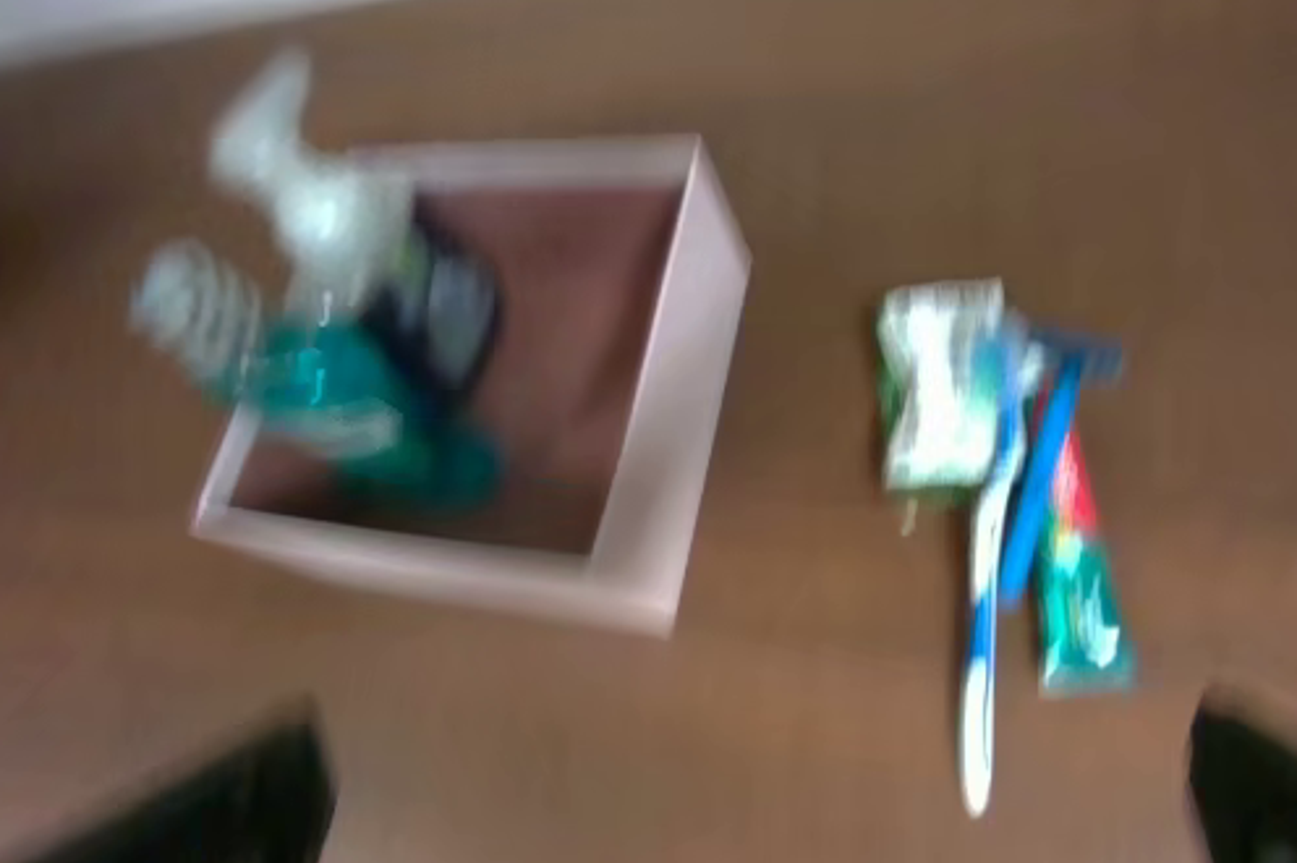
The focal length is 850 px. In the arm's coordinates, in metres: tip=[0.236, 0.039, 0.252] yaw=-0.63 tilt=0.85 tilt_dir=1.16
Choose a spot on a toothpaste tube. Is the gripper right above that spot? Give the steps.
Toothpaste tube: pixel (1086, 636)
Going straight down, the gripper lands at: (903, 781)
Offset right in the image ≈ 0.074 m
Offset up in the image ≈ 0.051 m
Image right, in the arm's axes = (cos(yaw), sin(yaw)) = (cos(-0.63), sin(-0.63)) = (0.808, -0.589)
Image up, in the arm's axes = (-sin(yaw), cos(yaw)) = (0.589, 0.808)
Move = offset right · image right + offset up · image up = 0.074 · (0.808, -0.589) + 0.051 · (0.589, 0.808) = (0.090, -0.002) m
New position = tip + move = (0.236, 0.039) + (0.090, -0.002) = (0.326, 0.037) m
Distance to move = √(0.090² + (-0.002)²) = 0.090 m
Lined up (within 0.02 m)? 0.090 ≥ 0.02, so no
